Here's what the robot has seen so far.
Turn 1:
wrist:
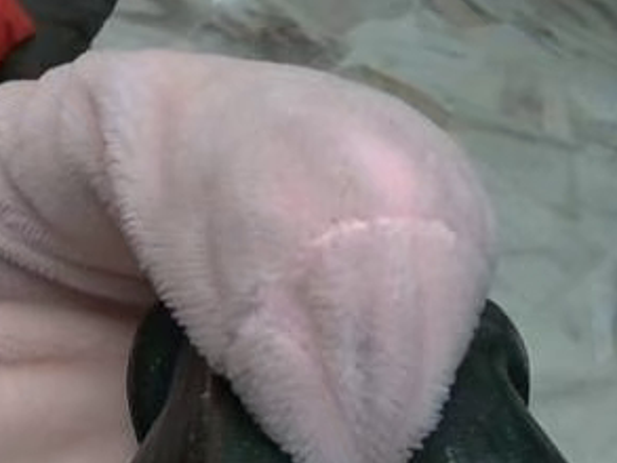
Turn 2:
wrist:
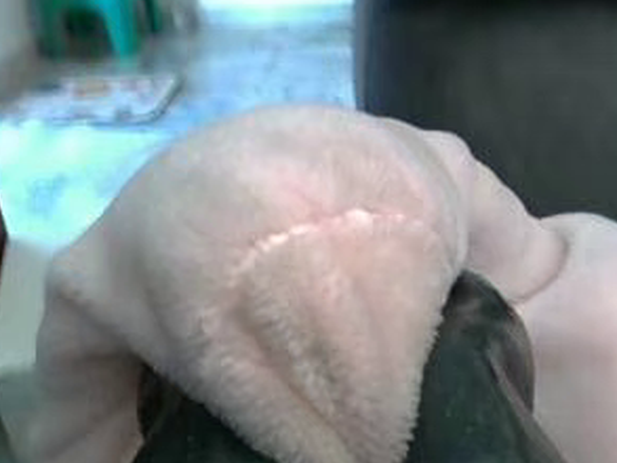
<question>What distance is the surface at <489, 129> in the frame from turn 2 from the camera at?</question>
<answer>25.7 inches</answer>
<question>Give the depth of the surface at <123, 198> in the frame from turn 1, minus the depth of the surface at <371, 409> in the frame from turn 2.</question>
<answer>0.8 inches</answer>
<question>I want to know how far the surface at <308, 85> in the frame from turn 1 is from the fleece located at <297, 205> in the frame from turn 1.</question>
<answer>0.9 inches</answer>
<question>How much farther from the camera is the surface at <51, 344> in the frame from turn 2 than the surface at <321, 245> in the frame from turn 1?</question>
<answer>1.6 inches</answer>
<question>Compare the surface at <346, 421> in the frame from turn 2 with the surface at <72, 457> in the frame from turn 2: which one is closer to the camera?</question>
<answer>The surface at <346, 421> in the frame from turn 2</answer>
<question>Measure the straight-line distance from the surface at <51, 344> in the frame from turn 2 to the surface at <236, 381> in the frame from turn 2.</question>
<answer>2.0 inches</answer>
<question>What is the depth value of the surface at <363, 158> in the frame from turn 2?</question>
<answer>2.8 inches</answer>
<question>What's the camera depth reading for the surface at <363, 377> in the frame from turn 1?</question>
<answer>2.4 inches</answer>
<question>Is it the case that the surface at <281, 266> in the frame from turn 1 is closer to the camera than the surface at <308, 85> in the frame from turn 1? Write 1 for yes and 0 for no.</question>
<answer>1</answer>
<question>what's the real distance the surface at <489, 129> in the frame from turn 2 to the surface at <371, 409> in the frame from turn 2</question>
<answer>24.2 inches</answer>
